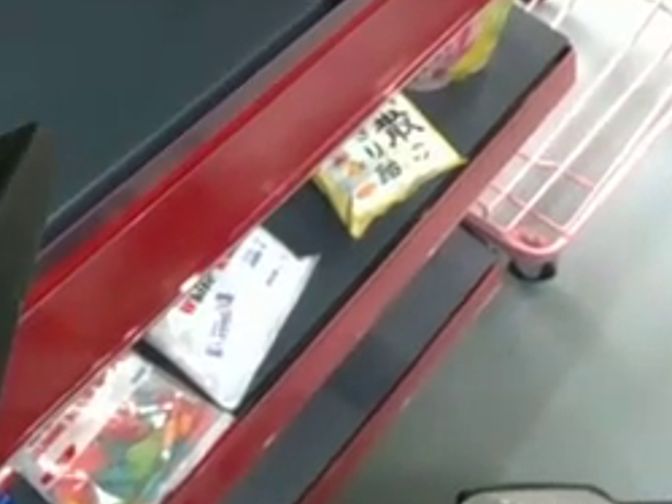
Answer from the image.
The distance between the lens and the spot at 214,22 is 29.0 centimetres.
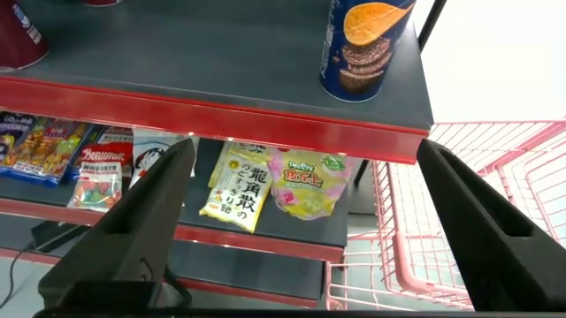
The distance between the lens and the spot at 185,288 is 100.5 centimetres.
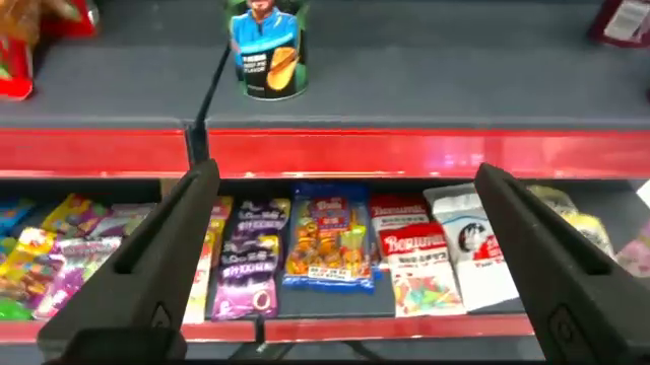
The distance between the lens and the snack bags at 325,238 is 63.2 centimetres.
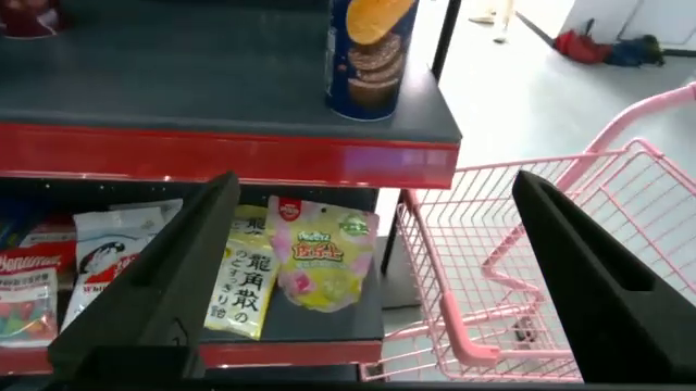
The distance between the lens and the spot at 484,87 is 242.5 centimetres.
